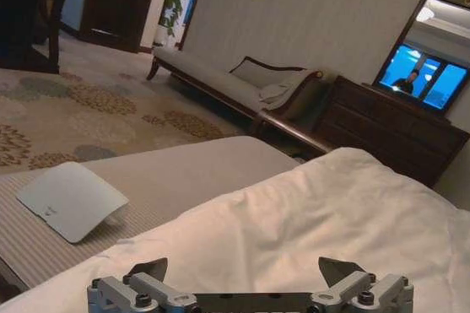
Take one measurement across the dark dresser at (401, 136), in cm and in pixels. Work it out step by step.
True size ≈ 110.3 cm
Edges: (325, 105), (453, 158)
Size in pixels = √((453 − 325)² + (158 − 105)²) = 139 px
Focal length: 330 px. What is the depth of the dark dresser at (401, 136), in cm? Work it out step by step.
Depth = focal length × true size / size in pixels = 330 × 110.3 / 139 = 261.9 cm
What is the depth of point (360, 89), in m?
2.837
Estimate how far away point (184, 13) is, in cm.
497.4
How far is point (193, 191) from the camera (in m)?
1.017
